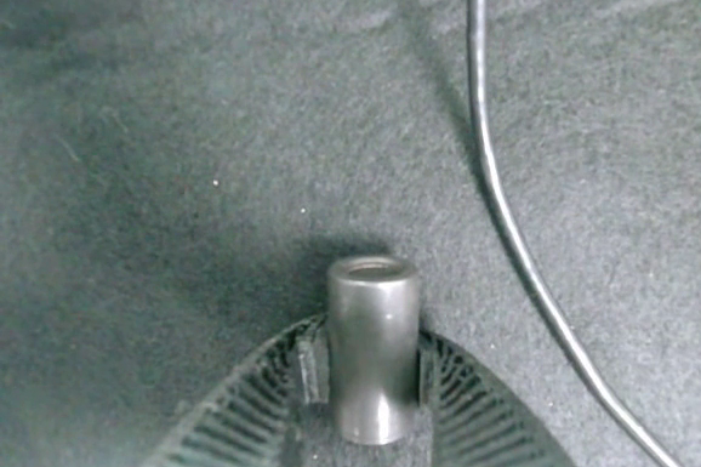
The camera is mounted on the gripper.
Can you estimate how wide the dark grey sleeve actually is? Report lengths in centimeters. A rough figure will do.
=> I'd say 2 cm.
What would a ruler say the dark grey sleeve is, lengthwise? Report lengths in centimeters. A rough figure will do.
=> I'd guess 4 cm.
